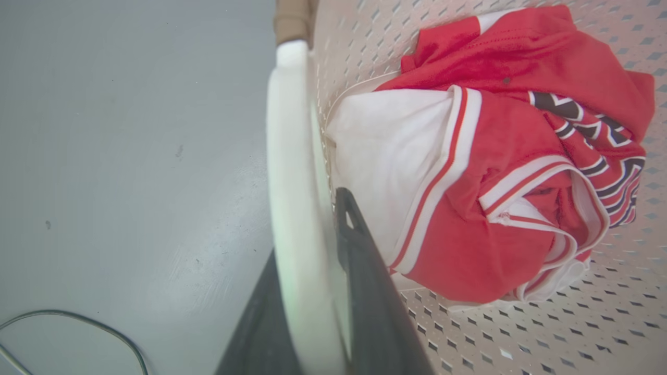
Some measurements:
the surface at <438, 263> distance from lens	195 millimetres
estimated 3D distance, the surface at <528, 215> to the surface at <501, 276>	59 millimetres
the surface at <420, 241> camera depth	195 millimetres
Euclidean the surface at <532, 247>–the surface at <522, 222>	22 millimetres
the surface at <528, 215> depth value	210 millimetres
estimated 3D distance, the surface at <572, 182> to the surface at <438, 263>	145 millimetres
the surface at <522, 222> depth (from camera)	209 millimetres
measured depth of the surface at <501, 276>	193 millimetres
